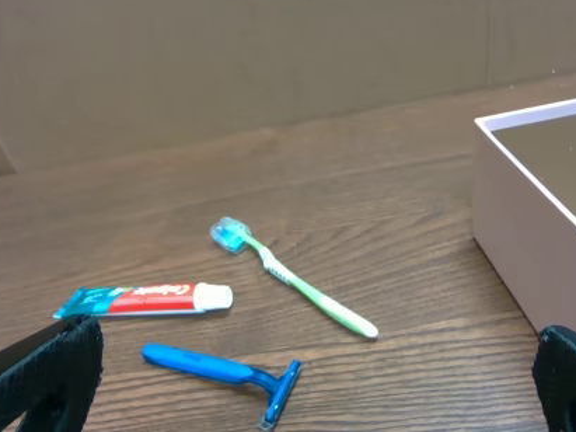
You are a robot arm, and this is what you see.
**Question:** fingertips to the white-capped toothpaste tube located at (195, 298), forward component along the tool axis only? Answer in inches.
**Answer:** To be level with the white-capped toothpaste tube located at (195, 298), the gripper must still advance 7.5 in.

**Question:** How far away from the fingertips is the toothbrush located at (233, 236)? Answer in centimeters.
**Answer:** The distance from the fingertips to the toothbrush located at (233, 236) is 31.7 cm.

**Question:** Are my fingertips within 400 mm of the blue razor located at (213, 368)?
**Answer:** Yes.

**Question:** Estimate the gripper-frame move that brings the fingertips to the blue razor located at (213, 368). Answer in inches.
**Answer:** The hand-frame displacement from the fingertips to the blue razor located at (213, 368) is 2.5 in left, 6.1 in down and 5.1 in forward.

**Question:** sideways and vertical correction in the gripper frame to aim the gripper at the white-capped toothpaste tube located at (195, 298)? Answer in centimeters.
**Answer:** Aligning the claw with the white-capped toothpaste tube located at (195, 298) in the gripper's frame takes 8.9 cm left and 15.3 cm down.

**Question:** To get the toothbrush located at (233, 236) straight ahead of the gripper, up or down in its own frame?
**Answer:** In the tool frame, pointing straight at the toothbrush located at (233, 236) requires the gripper to move down.

